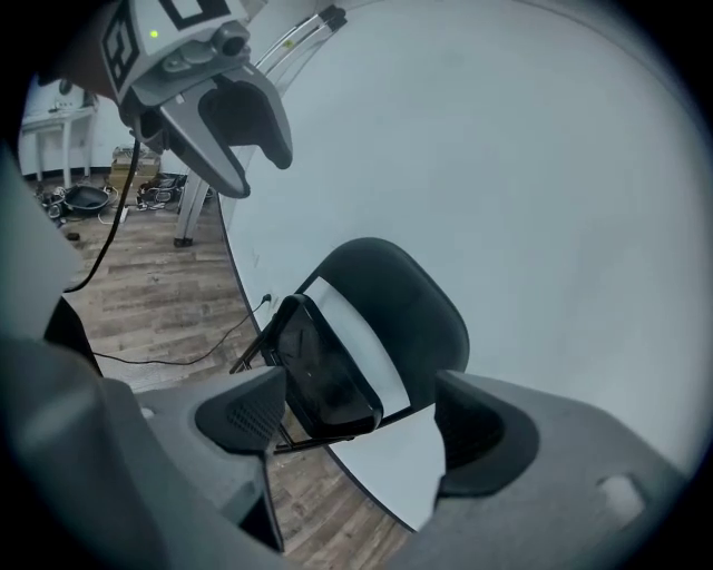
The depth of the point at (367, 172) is 42 cm.
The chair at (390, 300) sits 39 cm from the camera.
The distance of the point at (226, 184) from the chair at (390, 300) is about 36 cm.
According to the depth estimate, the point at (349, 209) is 46 cm from the camera.
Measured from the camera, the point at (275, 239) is 70 cm away.
